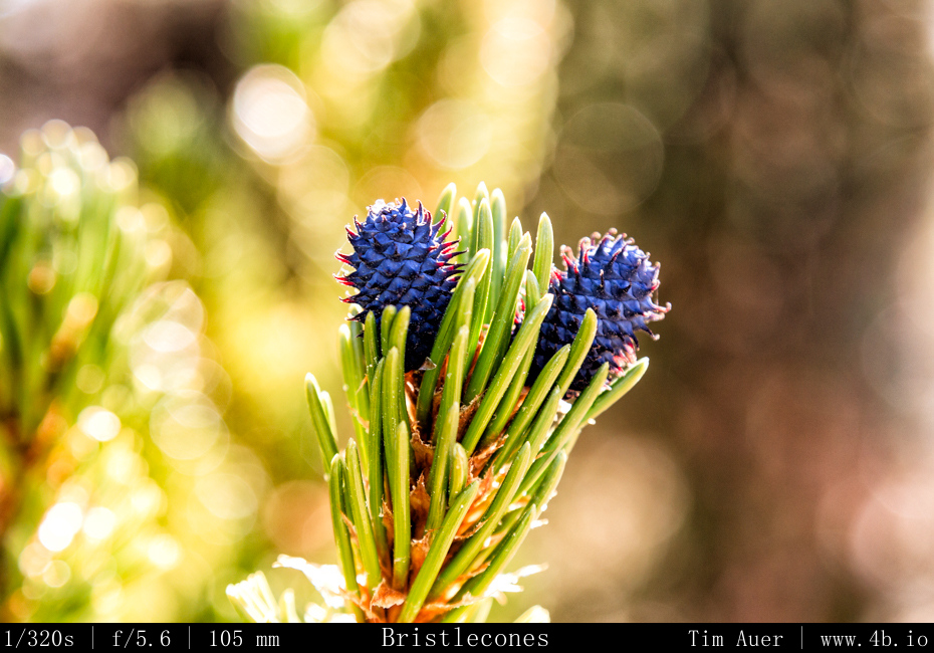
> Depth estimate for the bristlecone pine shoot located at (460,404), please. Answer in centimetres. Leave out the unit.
5.7
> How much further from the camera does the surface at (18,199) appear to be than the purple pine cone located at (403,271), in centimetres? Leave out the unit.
2.0
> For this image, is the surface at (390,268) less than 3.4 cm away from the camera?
No.
